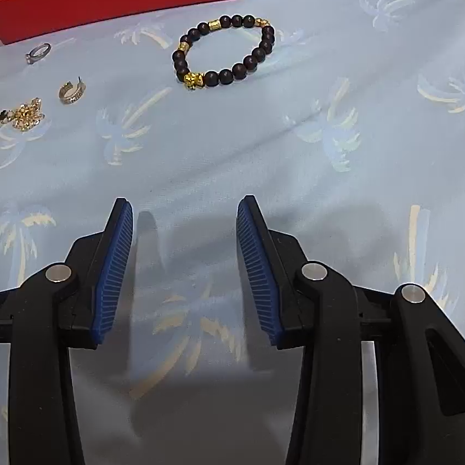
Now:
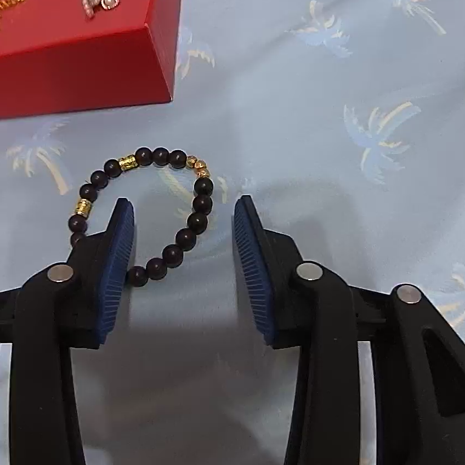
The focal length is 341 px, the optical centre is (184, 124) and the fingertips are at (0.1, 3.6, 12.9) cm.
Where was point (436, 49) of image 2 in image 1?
out of view
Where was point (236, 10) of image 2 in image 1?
out of view
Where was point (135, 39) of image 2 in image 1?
out of view
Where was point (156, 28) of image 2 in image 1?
out of view
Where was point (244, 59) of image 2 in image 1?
out of view
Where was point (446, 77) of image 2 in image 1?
out of view
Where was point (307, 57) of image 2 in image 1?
out of view
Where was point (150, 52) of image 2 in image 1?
out of view
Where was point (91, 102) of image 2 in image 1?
[178, 1]
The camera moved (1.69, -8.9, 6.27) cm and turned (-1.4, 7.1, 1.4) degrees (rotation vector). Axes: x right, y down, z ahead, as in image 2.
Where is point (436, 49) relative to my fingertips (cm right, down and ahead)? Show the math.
Same point in image 1: out of view, so can't triangulate
Estimated depth ≈ 16.6 cm
Right of the camera ≈ 15.7 cm
Down from the camera ≈ -4.7 cm
From the fingertips = (right, down, depth) − fingertips = (15.7, -4.7, 16.6) − (0.1, 3.6, 12.9) = (15.6, -8.3, 3.7) cm
Between the fingers? no
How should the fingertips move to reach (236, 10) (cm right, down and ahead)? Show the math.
Same point in image 1: out of view, so can't triangulate
Estimated depth ≈ 21.5 cm
Right of the camera ≈ 3.4 cm
Down from the camera ≈ -7.6 cm
From the fingertips = (right, down, depth) − fingertips = (3.4, -7.6, 21.5) − (0.1, 3.6, 12.9) = (3.3, -11.2, 8.6) cm
Between the fingers? no
